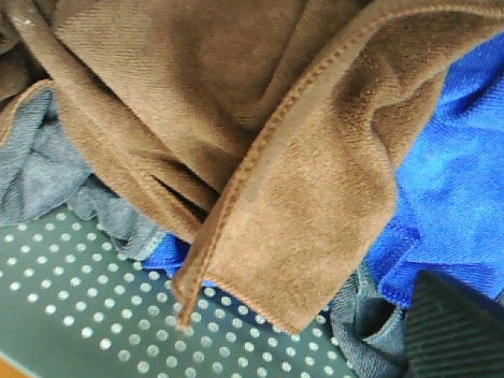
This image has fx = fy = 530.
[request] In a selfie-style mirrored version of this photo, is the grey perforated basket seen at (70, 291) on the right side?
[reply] Yes
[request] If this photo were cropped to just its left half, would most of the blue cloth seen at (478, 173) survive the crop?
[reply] No
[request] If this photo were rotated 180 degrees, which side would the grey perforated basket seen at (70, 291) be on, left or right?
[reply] Right
